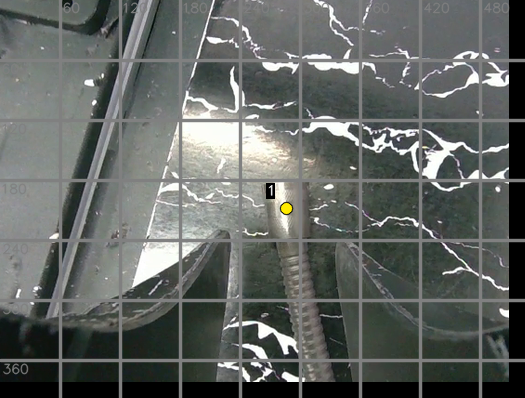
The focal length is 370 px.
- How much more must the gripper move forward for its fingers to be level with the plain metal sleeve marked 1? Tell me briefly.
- 2.2 cm.
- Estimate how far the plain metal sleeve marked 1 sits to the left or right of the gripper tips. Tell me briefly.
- Maybe 0.3 cm right.
